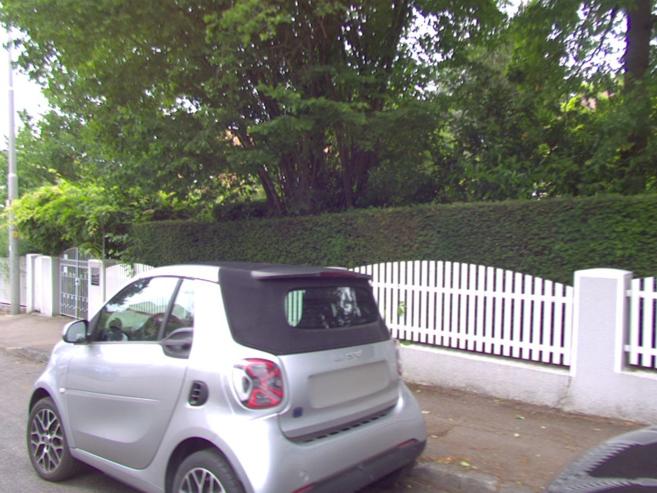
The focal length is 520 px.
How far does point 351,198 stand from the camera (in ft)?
32.0

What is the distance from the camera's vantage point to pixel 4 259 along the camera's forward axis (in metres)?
16.4

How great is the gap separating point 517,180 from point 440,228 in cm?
153

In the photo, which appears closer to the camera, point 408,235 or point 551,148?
point 408,235

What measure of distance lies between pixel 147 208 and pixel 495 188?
28.8ft

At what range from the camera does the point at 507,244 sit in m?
5.70

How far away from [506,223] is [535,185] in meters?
1.50

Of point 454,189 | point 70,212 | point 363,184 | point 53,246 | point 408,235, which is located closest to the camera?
point 408,235

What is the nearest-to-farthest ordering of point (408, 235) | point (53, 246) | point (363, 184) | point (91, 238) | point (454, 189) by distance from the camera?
point (408, 235) → point (454, 189) → point (363, 184) → point (91, 238) → point (53, 246)

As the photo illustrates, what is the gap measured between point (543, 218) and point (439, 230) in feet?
4.07

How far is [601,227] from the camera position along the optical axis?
5083 mm

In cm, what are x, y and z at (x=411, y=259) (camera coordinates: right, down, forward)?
(106, 16, 651)

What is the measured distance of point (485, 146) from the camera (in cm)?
758

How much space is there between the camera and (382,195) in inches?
356

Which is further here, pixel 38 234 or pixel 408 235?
pixel 38 234

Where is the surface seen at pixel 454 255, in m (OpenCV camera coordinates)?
(1.50, 0.11, 6.12)

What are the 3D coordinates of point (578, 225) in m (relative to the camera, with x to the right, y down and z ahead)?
(2.57, -0.21, 5.26)

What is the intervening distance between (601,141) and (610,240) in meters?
2.11

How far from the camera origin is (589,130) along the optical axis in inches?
294

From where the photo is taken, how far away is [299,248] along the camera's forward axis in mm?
7891

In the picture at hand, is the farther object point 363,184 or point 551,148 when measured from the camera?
point 363,184

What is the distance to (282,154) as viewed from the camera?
26.5 ft

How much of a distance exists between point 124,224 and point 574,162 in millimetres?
9376
